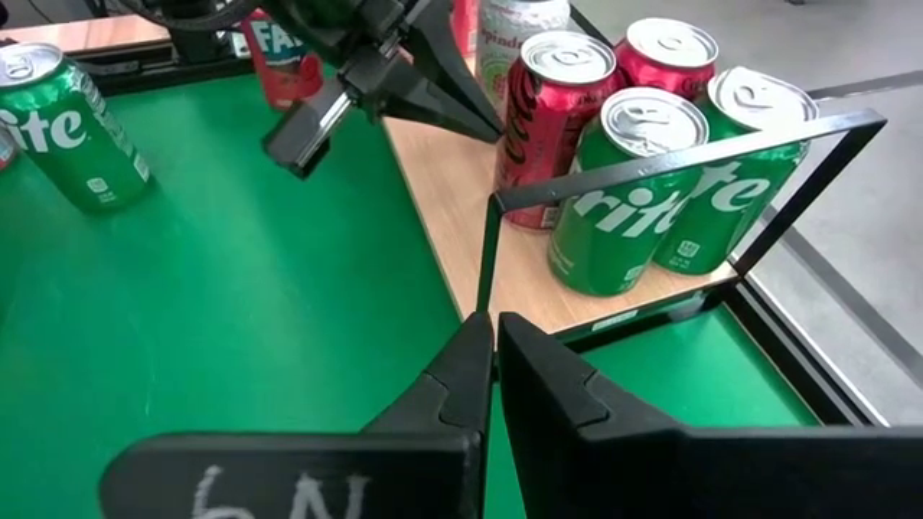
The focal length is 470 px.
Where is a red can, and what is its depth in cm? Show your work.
Location: (532, 137)
Opposite edges: (496, 178), (592, 39)
Span in pixels = √((592 - 496)² + (178 - 39)²) = 169 px
True span ≈ 10.3 cm
Depth = focal length × true span / span in pixels = 470 × 10.3 / 169 = 28.6 cm
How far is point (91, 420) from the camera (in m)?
0.295
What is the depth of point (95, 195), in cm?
37.7
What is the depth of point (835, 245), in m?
1.487
